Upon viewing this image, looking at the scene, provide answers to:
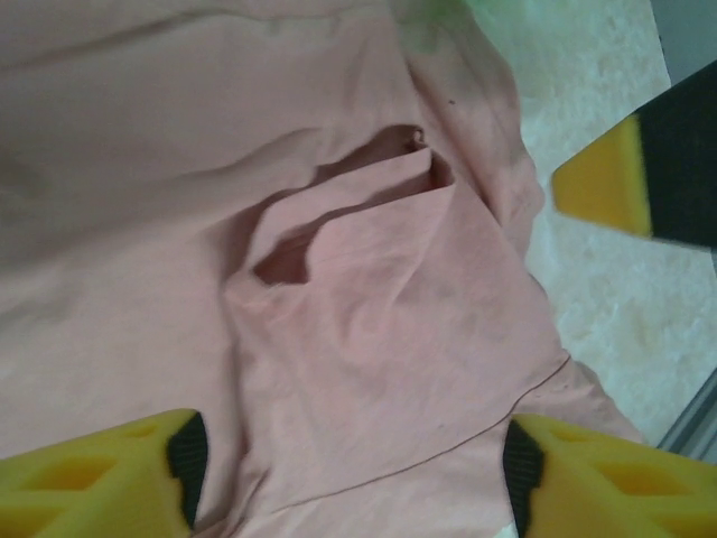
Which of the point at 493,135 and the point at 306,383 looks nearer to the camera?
the point at 306,383

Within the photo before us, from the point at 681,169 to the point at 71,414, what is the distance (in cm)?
21.5

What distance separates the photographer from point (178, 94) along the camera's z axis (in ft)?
0.62

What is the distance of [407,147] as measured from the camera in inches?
9.42

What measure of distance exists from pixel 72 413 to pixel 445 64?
0.24 m

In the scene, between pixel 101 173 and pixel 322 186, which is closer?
pixel 101 173

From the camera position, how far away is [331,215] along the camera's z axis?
0.22 metres

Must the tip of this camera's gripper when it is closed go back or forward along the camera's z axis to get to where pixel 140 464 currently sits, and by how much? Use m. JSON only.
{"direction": "back", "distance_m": 0.025}

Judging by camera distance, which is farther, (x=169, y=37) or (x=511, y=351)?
(x=511, y=351)

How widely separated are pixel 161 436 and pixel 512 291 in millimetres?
242

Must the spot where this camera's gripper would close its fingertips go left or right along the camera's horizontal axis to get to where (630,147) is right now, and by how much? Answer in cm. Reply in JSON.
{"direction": "right", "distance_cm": 7.7}

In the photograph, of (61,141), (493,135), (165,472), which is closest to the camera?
(165,472)

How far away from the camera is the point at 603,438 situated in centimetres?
7.7

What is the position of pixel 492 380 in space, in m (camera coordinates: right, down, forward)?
(0.089, 0.068, 0.278)

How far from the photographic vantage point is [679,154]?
0.11 metres

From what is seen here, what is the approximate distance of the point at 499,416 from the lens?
28.1cm

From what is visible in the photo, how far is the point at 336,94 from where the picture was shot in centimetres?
23.0

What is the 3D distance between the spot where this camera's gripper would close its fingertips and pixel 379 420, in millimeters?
150

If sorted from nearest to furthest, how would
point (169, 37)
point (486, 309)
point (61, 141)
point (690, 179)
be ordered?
point (690, 179), point (61, 141), point (169, 37), point (486, 309)

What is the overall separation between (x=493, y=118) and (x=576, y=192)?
112 millimetres

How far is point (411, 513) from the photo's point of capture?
244 mm

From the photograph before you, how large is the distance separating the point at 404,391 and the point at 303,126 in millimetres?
151

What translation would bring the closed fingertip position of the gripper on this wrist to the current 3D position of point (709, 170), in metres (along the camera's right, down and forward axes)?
(0.090, -0.060, 0.017)

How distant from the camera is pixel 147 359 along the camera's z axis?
17.9 centimetres

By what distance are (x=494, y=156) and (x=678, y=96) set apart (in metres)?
0.14

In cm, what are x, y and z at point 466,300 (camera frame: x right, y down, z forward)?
(7.1, 1.7, 27.0)

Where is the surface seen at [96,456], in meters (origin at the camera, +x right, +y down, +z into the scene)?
(-0.042, 0.030, 0.071)
